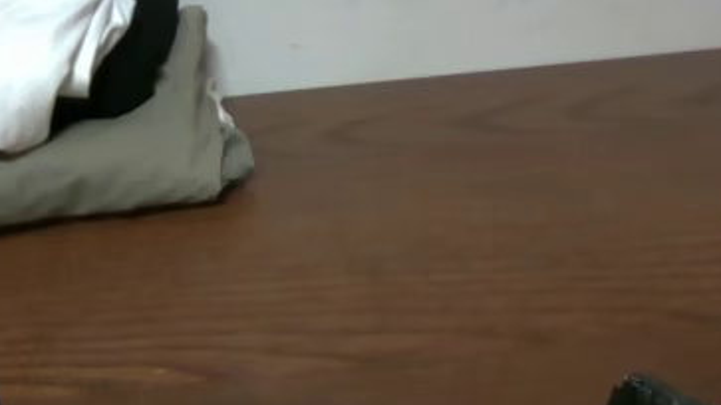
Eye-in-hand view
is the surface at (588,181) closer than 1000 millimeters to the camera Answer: Yes
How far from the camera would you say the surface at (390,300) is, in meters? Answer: ~0.364 meters
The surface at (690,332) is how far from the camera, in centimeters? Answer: ~33.9 centimeters
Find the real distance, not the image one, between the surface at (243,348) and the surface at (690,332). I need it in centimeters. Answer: ~22.6 centimeters
